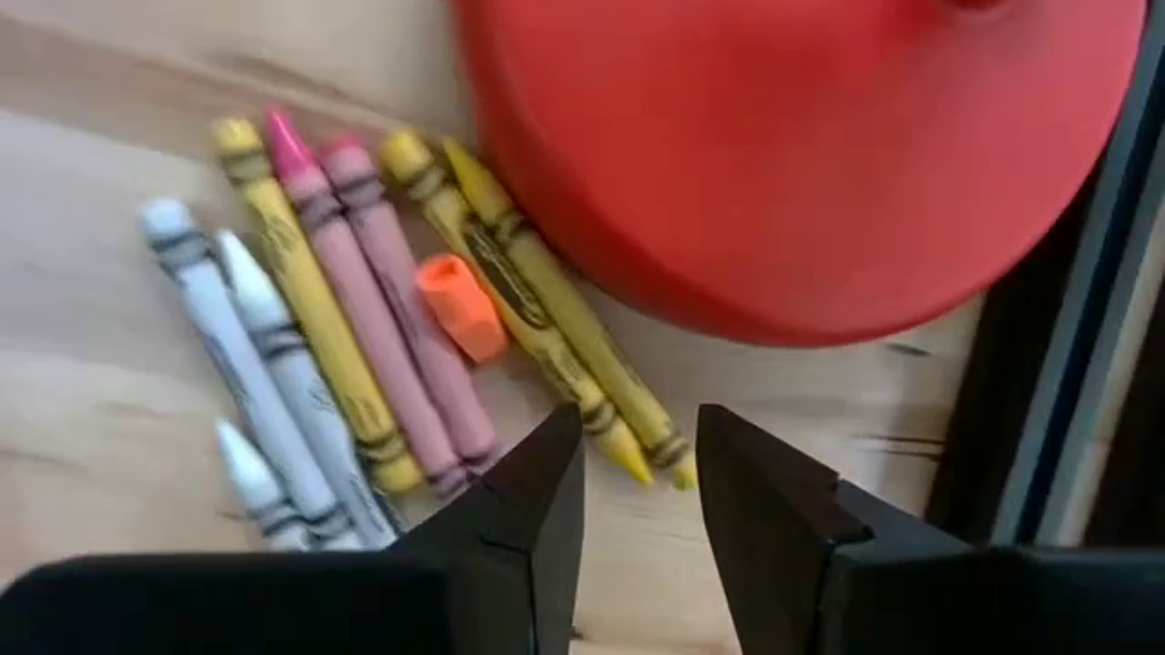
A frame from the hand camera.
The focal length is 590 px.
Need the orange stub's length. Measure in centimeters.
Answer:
Approx. 2.4cm.
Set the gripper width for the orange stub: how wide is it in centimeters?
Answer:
Approx. 1.2cm.
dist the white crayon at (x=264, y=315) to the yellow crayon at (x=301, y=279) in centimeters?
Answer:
Approx. 1.0cm.
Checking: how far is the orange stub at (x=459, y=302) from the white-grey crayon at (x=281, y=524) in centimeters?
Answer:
Approx. 5.9cm.
